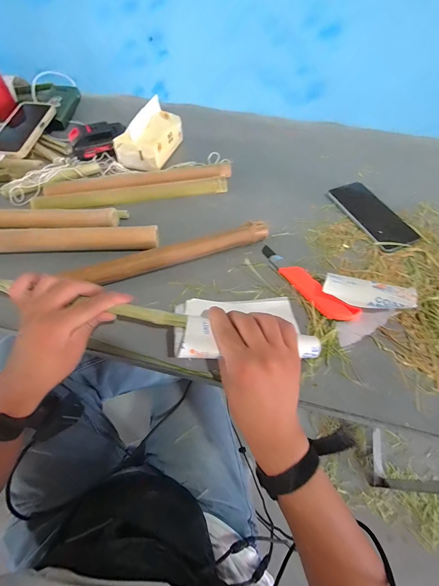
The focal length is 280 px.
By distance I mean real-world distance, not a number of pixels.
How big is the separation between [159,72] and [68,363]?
123.9cm

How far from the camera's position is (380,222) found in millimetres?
474

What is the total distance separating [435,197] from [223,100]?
899 mm

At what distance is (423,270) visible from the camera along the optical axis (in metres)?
0.417

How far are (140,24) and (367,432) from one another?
1.739 m

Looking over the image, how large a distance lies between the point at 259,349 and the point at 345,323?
0.157 metres

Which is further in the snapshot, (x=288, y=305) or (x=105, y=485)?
(x=105, y=485)

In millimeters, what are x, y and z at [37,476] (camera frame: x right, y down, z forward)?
(-289, 291, 440)

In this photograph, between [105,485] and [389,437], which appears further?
[389,437]

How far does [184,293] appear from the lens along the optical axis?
395 mm

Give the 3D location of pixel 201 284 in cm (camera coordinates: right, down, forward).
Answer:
(-2.6, -1.2, 40.1)

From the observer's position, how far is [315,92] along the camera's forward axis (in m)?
0.988

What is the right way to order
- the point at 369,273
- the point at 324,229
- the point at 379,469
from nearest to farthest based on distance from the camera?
the point at 369,273
the point at 324,229
the point at 379,469

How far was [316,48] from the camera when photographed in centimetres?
89.7

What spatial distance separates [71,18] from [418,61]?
1248mm

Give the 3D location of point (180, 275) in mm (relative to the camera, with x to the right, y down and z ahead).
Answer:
(-57, -26, 411)

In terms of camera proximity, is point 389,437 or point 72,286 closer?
point 72,286

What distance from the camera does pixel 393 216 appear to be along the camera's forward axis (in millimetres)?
483

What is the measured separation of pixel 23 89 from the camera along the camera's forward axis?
0.699 m

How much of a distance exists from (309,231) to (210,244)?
0.172 metres

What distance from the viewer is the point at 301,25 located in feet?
2.843

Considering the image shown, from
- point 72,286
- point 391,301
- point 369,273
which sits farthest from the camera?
point 369,273

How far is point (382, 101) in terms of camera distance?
37.46 inches
